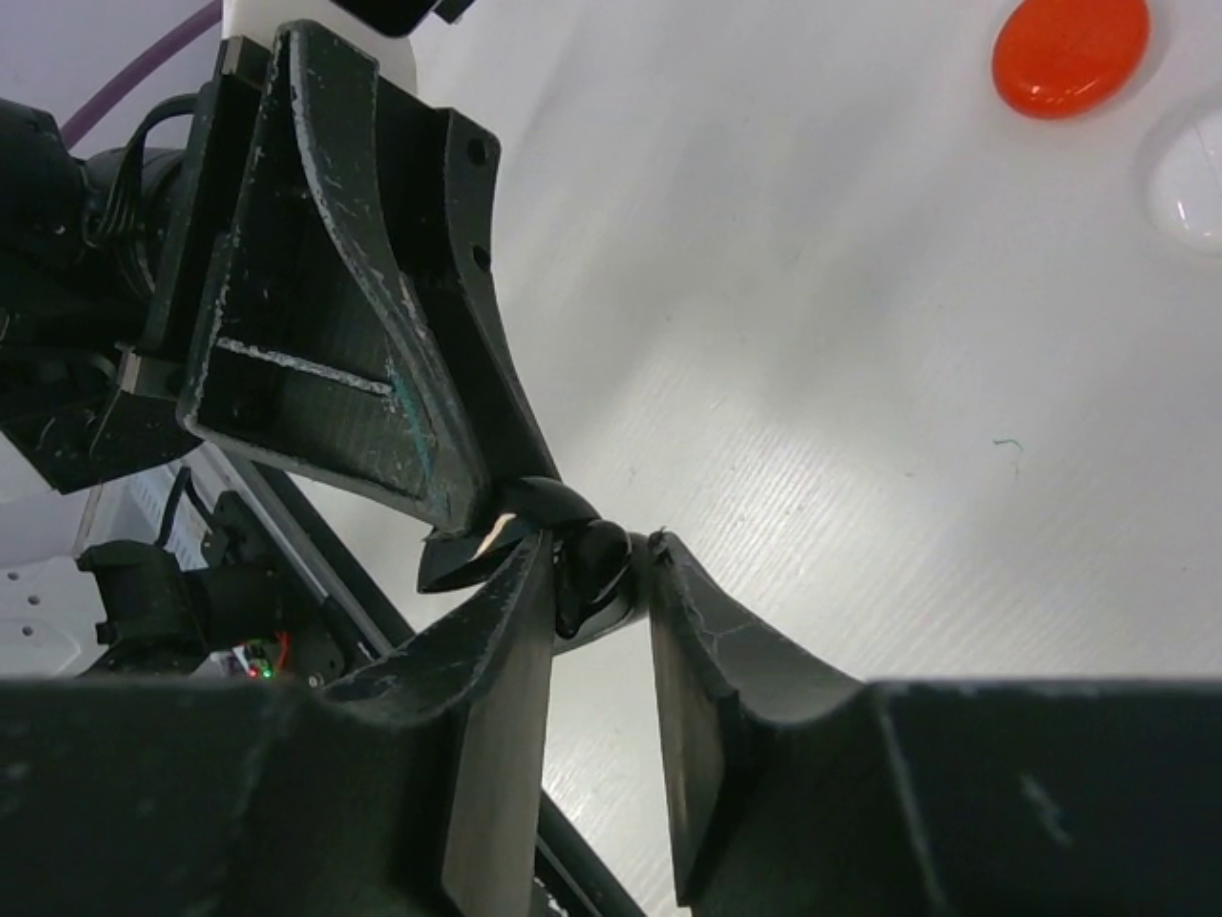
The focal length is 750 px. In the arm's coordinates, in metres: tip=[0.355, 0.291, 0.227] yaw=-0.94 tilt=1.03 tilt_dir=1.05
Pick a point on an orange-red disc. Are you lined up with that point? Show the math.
Orange-red disc: pixel (1066, 56)
Where the gripper would land if it went straight down: (601, 545)
Error right in the image ~ 0.075 m
Error up in the image ~ 0.165 m
Image right, in the arm's axes = (cos(yaw), sin(yaw)) = (cos(-0.94), sin(-0.94)) = (0.590, -0.808)
Image up, in the arm's axes = (-sin(yaw), cos(yaw)) = (0.808, 0.590)
Move = error right * image right + error up * image up = 0.075 * (0.590, -0.808) + 0.165 * (0.808, 0.590) = (0.178, 0.037) m
Target = tip + move = (0.355, 0.291) + (0.178, 0.037) = (0.533, 0.328) m
Length of the move = sqrt(0.178**2 + 0.037**2) = 0.182 m
Lined up (within 0.02 m)? 0.182 >= 0.02, so no
